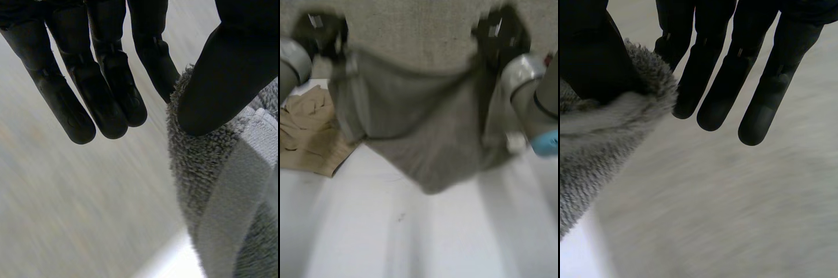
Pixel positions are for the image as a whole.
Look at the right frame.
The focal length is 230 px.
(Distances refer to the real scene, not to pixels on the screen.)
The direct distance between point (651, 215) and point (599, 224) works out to 0.137 m.
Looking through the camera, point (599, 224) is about 0.556 m away.
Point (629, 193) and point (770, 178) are 0.349 m apart.
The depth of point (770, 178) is 0.553 m.
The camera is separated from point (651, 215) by 0.559 m.
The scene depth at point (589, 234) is 0.501 m.
